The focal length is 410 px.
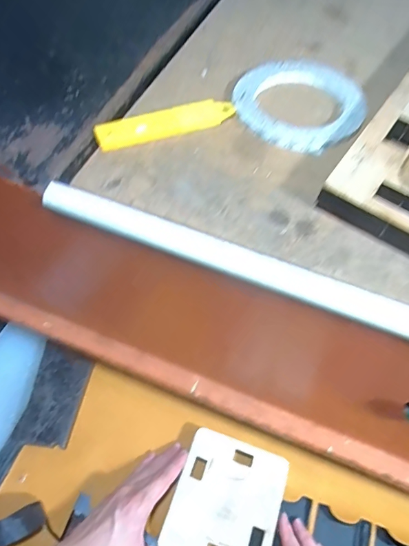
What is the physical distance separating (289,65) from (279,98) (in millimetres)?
46

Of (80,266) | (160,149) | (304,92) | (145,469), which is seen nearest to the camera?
(160,149)

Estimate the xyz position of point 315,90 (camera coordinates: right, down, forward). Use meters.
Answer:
(0.112, -0.184, 0.419)

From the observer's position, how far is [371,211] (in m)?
0.303

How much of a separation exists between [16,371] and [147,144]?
0.431 meters

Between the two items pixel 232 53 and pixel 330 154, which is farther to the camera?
pixel 232 53

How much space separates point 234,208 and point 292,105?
15.3 centimetres

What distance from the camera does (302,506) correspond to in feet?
1.738

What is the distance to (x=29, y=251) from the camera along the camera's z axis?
2.255 feet

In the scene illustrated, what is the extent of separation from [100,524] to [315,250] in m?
0.381

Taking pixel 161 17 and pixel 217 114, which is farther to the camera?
pixel 161 17

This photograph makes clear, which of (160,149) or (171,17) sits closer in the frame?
(160,149)

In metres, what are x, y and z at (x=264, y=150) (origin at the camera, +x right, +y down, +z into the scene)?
(0.052, -0.108, 0.365)

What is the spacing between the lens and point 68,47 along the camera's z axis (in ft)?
1.409

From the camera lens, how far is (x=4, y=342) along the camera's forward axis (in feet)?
2.081

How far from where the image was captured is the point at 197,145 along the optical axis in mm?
366

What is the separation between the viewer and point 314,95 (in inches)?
16.34

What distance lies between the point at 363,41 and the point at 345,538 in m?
0.598

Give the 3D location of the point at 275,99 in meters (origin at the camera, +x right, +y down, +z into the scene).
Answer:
(0.070, -0.171, 0.409)

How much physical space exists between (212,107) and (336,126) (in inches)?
4.52

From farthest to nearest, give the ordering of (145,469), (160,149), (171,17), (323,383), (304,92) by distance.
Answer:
(323,383)
(145,469)
(171,17)
(304,92)
(160,149)

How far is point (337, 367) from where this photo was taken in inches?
23.30

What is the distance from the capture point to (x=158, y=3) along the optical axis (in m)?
0.488
